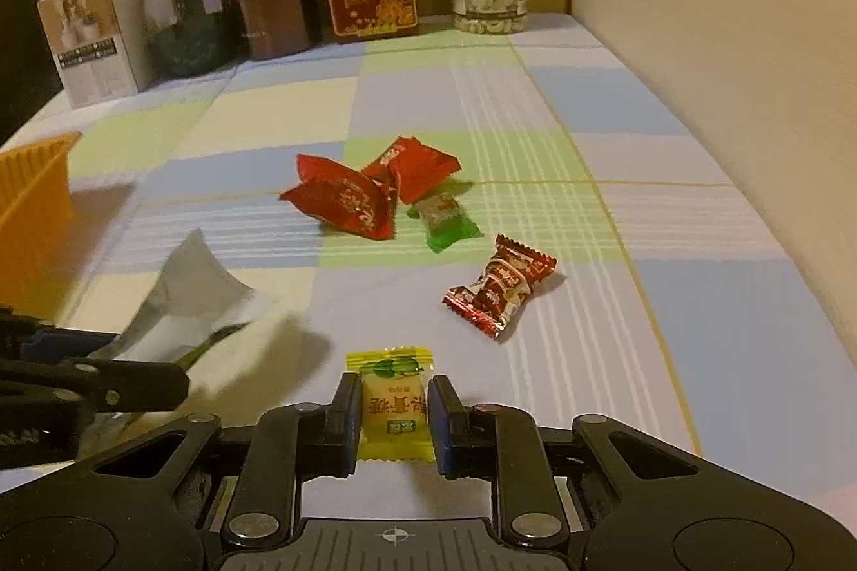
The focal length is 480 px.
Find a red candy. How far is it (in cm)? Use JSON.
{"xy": [332, 193], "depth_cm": 27.7}
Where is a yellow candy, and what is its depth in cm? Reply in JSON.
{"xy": [394, 428], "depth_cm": 13.6}
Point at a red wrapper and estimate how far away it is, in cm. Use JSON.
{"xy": [486, 303], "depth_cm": 22.4}
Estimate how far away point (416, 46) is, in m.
0.54
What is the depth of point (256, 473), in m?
0.07
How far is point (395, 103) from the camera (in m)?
0.42
